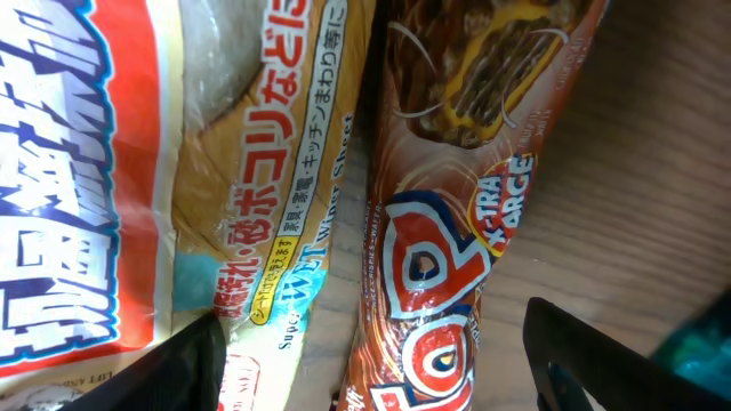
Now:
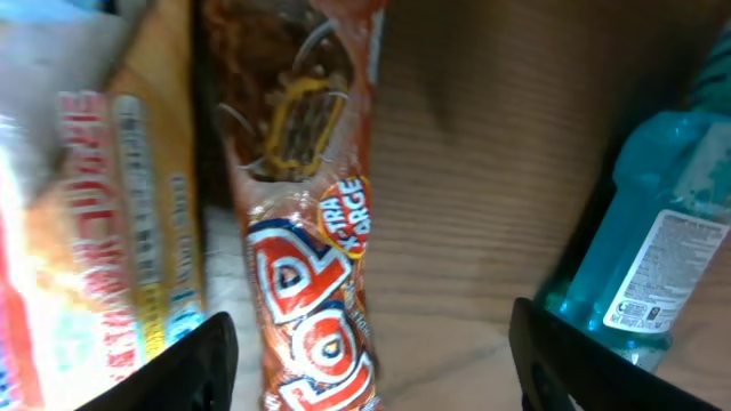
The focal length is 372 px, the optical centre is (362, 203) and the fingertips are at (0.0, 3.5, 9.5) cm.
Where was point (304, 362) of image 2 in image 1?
[409, 369]
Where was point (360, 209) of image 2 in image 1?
[518, 196]
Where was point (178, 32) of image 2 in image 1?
out of view
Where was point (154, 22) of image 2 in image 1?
out of view
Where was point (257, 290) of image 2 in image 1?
[377, 273]
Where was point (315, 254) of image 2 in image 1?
[457, 243]
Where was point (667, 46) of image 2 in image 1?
out of view
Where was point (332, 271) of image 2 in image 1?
[471, 269]
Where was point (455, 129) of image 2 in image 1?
[653, 115]
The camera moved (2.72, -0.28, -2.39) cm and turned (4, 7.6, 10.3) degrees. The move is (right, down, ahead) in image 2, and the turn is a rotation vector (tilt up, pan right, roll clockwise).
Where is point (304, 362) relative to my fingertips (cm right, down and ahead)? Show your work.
Match in image 1: (409, 369)
Lens distortion: small
With the camera's turn undone = (409, 369) rotated by (-4, -7.6, -10.3) degrees = (392, 392)
Parallax in x = 392 − 304 = 88 px
Pixels from centre = 392 − 362 = 30 px
Depth = (focal length × move right − pixels from centre × move ahead) / parallax = (372 × 2.72 − 30 × (-2.39)) / 88 = (1011.84 − (-71.7)) / 88 = 1083.54 / 88 = 12.3 cm
Right of the camera = (x − centre x) × depth / focal length = (304 − 362) × 12.3 / 372 = -1.9 cm
Down from the camera = (y − centre y) × depth / focal length = (362 − 203) × 12.3 / 372 = 5.3 cm
Offset = (right, down, depth) − fingertips = (-1.9, 5.3, 12.3) − (0.0, 3.5, 9.5) = (-1.9, 1.8, 2.8) cm
Would closing now pinch that exact spot? no
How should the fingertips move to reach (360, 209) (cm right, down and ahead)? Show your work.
Match in image 1: (518, 196)
Lens distortion: small
With the camera's turn undone = (518, 196) rotated by (-4, -7.6, -10.3) degrees = (462, 199)
Parallax in x = 462 − 360 = 102 px
Pixels from centre = 462 − 362 = 100 px
Depth = (focal length × move right − pixels from centre × move ahead) / parallax = (372 × 2.72 − 100 × (-2.39)) / 102 = (1011.84 − (-239)) / 102 = 1250.84 / 102 = 12.3 cm
Right of the camera = (x − centre x) × depth / focal length = (360 − 362) × 12.3 / 372 = -0.1 cm
Down from the camera = (y − centre y) × depth / focal length = (209 − 203) × 12.3 / 372 = 0.2 cm
Offset = (right, down, depth) − fingertips = (-0.1, 0.2, 12.3) − (0.0, 3.5, 9.5) = (-0.1, -3.3, 2.8) cm
Would closing now pinch that exact spot? no
